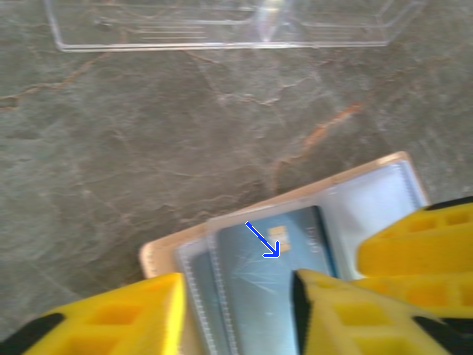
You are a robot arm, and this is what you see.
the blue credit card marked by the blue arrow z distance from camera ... 0.123 m
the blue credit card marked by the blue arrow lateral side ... Right
